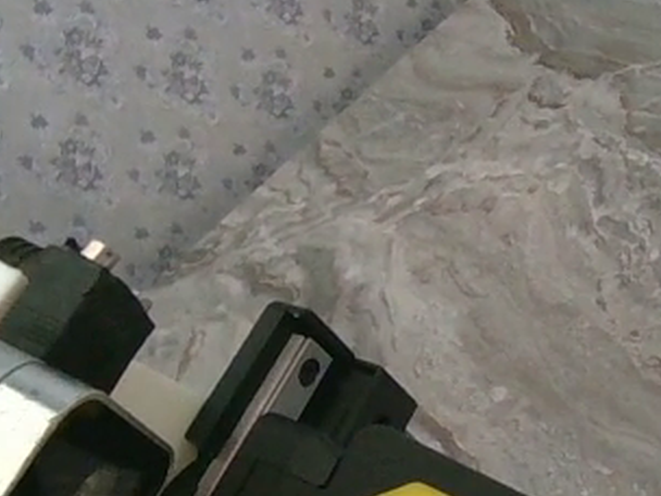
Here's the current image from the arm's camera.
Q1. Is the surface at <485, 188> or the surface at <140, 159> the nearer one?
A1. surface at <485, 188>

Q2. Depth of the surface at <444, 275> from the viewer in m? No need to be exact. Leave out the unit.
A2. 0.57

Q3. Need depth of the surface at <72, 118> from the camera. In m, please. No need to be exact. Leave out the unit.
A3. 0.73

Q4. How far is the surface at <464, 283> from where the picture was taken in m? No need to be exact. Leave out the unit.
A4. 0.56

Q5. From where this photo was taken, how far away is the surface at <503, 159> in m? No need to be exact. Leave out the unit.
A5. 0.63

Q6. Let me know the depth of the surface at <1, 464>. In m, please. No need to be exact. Leave out the unit.
A6. 0.10

